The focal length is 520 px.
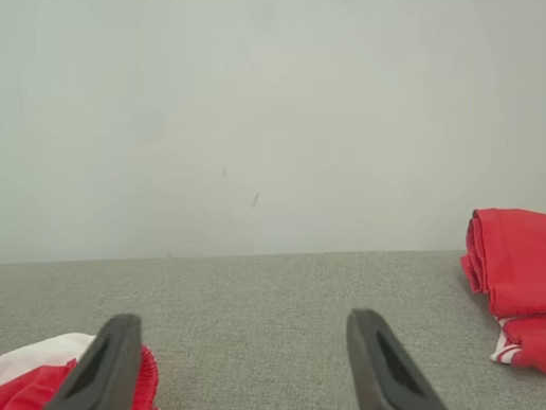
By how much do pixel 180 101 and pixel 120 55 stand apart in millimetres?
73

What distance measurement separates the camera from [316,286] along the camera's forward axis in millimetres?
377

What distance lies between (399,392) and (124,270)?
1.243ft

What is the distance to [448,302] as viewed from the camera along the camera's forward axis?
339 millimetres

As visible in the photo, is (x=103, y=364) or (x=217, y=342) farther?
(x=217, y=342)

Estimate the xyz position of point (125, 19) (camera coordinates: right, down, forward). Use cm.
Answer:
(-14.6, -17.9, 55.8)

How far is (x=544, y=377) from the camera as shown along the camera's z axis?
260mm

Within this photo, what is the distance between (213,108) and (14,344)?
0.332 m

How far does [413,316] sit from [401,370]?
24.9 cm

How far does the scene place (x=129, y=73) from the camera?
0.572m

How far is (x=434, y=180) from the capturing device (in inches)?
22.29

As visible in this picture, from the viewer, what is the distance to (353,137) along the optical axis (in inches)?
22.22

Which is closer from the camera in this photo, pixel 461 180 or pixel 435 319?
pixel 435 319

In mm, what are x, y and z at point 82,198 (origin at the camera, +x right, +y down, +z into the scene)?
(-222, -7, 618)

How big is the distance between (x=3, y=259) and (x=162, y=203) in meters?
0.227

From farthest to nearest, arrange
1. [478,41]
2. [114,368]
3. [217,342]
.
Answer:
1. [478,41]
2. [217,342]
3. [114,368]

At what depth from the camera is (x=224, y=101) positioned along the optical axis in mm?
569

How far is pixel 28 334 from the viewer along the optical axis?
328 mm

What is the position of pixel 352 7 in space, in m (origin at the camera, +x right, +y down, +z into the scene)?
(0.074, -0.179, 0.532)

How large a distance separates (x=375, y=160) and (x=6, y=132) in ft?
1.334

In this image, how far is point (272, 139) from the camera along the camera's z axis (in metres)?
0.575

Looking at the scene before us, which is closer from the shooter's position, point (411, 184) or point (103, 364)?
point (103, 364)

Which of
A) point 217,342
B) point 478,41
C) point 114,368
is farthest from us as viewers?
point 478,41
